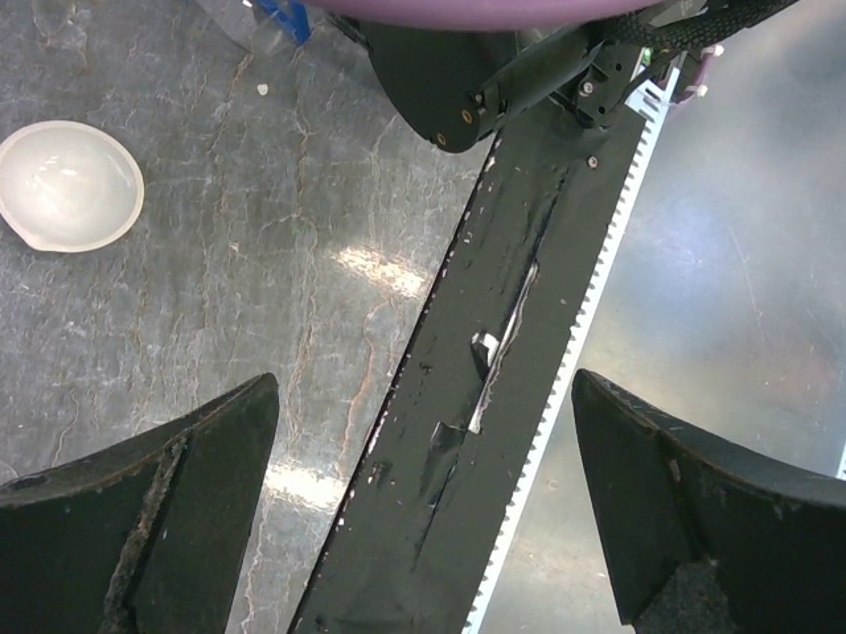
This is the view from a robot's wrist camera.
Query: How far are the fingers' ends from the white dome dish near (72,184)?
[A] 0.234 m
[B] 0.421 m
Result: [A]
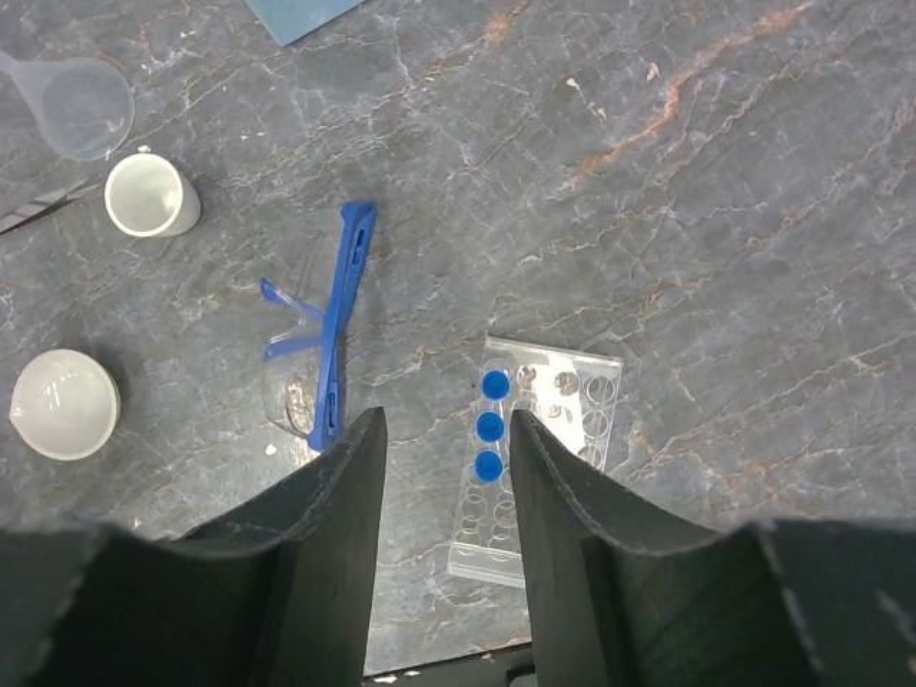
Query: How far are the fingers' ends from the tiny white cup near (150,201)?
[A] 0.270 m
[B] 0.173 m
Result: [A]
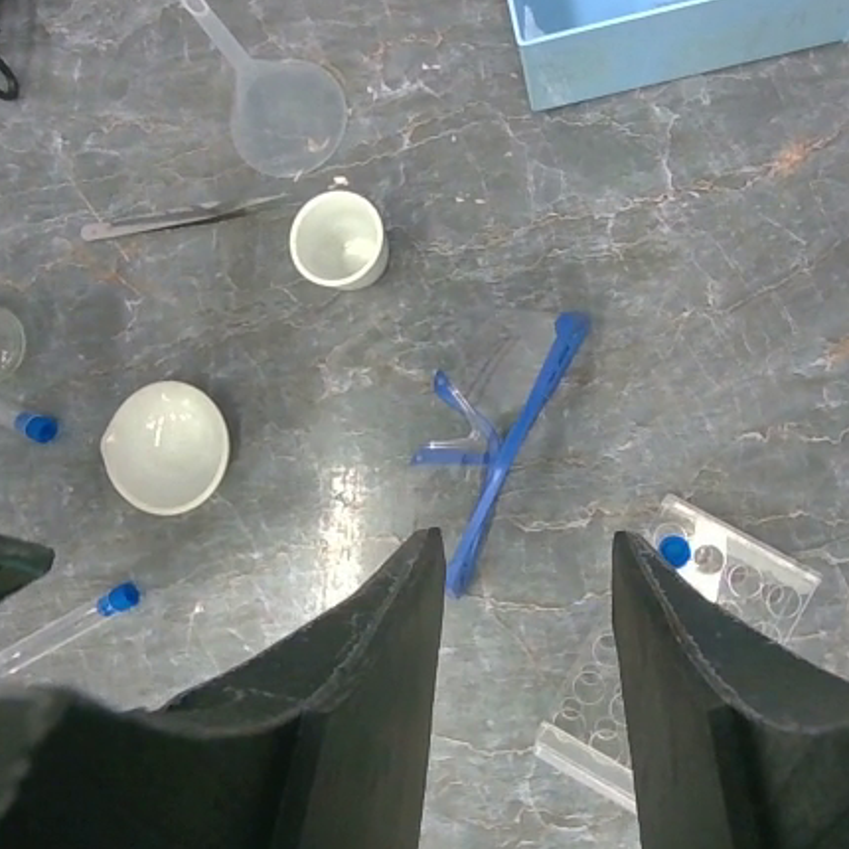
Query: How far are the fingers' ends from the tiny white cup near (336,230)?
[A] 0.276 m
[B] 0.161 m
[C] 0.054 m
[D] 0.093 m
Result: [A]
